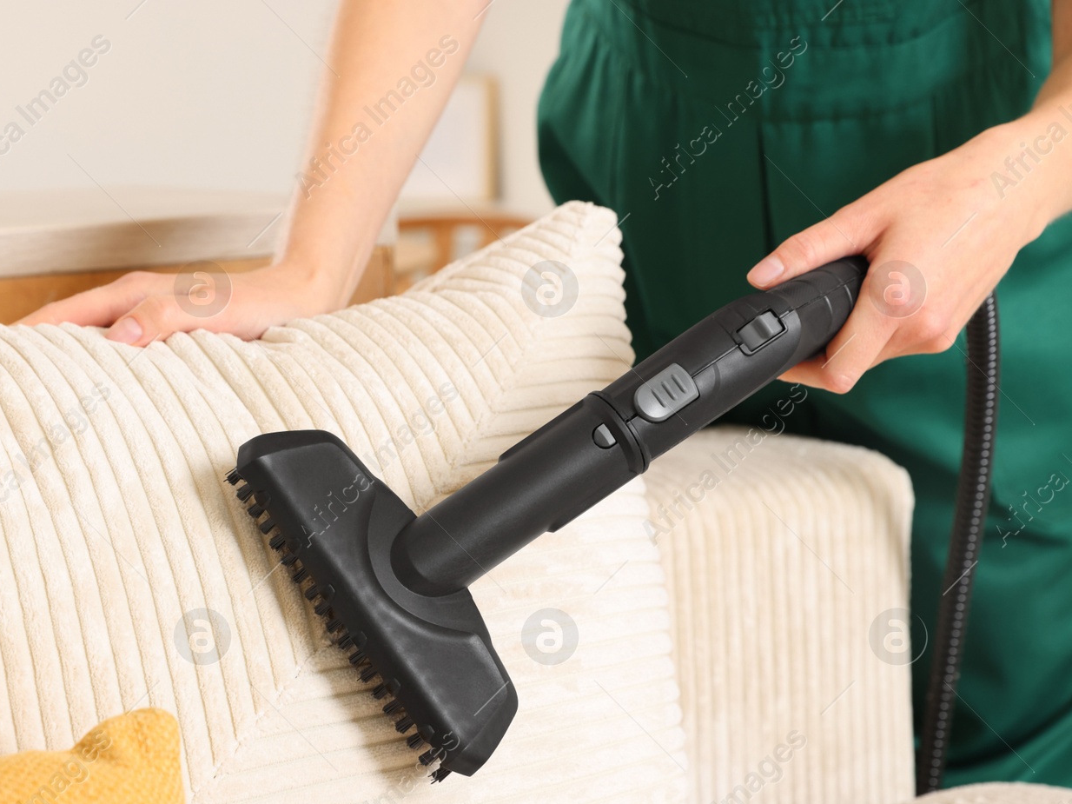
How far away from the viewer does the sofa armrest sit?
1.116m
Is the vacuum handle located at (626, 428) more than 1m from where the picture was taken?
nope
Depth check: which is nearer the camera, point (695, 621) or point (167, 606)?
point (167, 606)
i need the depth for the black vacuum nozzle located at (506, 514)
0.739m
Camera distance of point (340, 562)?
0.732m
